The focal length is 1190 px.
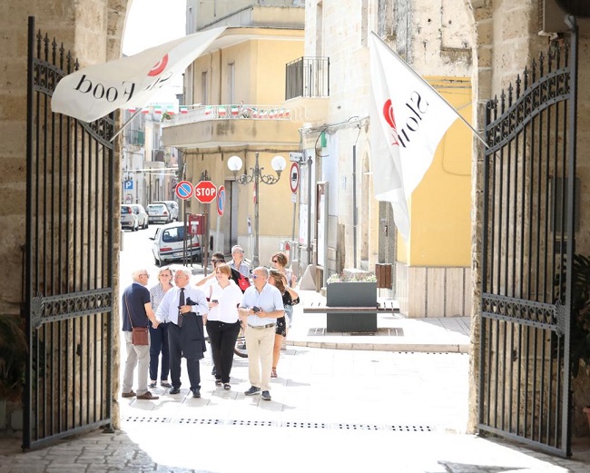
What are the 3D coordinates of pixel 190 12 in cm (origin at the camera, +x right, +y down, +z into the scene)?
(-413, -883, 4681)

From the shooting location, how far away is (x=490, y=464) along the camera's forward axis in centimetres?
887

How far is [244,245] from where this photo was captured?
3809 centimetres

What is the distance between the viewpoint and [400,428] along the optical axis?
1142 cm

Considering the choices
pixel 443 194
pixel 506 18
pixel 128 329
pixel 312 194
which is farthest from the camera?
pixel 312 194

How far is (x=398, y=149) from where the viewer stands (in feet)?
32.9

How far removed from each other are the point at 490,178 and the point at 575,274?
1291 mm

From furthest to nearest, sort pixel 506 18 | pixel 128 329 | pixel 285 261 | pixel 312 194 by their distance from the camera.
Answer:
pixel 312 194 > pixel 285 261 > pixel 128 329 > pixel 506 18

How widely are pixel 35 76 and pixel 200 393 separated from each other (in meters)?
5.60

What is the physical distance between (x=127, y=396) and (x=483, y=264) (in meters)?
4.98

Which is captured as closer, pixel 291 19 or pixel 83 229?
pixel 83 229

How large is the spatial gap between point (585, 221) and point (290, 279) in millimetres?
8628

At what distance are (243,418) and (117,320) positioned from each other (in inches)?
87.8

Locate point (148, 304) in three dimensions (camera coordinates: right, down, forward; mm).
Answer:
(-1613, 749, 13078)

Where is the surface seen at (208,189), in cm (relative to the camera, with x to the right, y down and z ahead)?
(-216, -118, 2962)

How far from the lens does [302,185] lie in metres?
31.6

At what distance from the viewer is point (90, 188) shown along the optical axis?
32.0ft

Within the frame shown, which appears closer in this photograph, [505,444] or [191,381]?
[505,444]

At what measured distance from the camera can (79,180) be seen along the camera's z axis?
9.91 meters

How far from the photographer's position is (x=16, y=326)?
8.95 metres

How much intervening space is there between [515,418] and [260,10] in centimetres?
3034

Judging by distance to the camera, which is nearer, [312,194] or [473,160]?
[473,160]

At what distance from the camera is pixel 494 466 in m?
8.80
